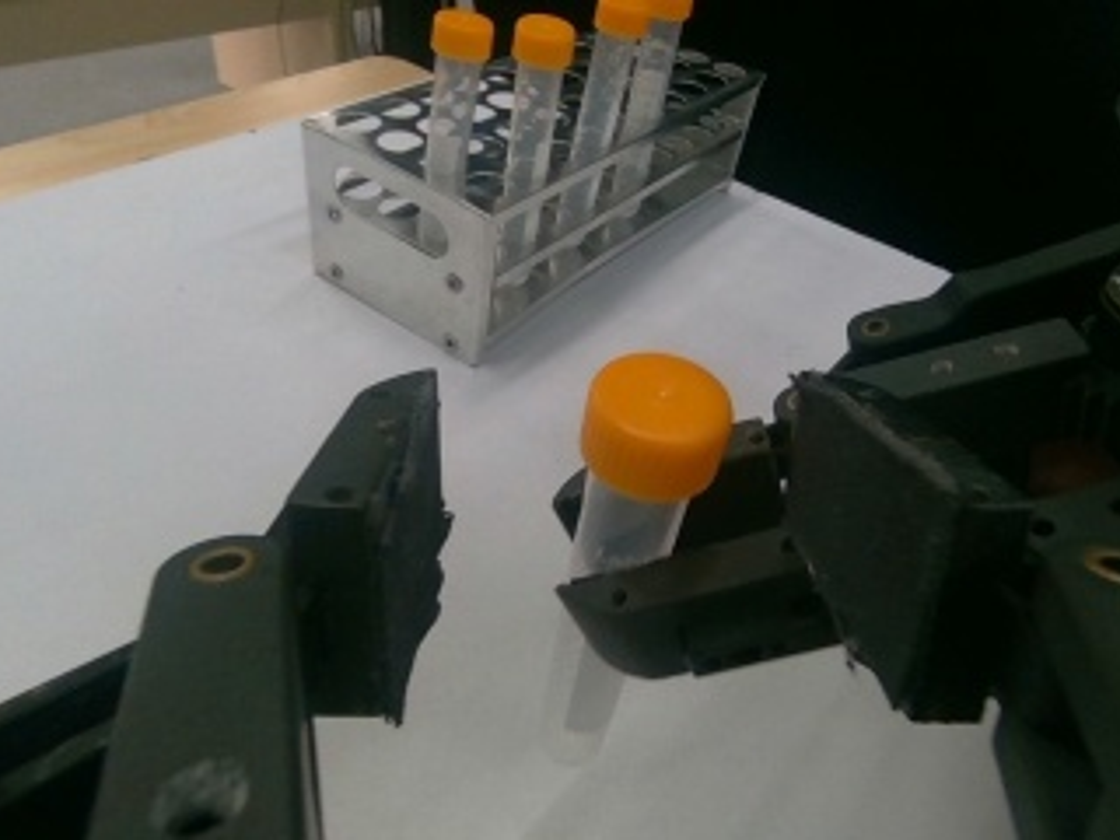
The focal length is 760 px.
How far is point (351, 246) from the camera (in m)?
0.334
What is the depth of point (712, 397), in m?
0.113
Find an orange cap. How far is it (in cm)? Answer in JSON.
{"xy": [659, 414], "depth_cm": 10.9}
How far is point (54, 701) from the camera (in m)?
0.067
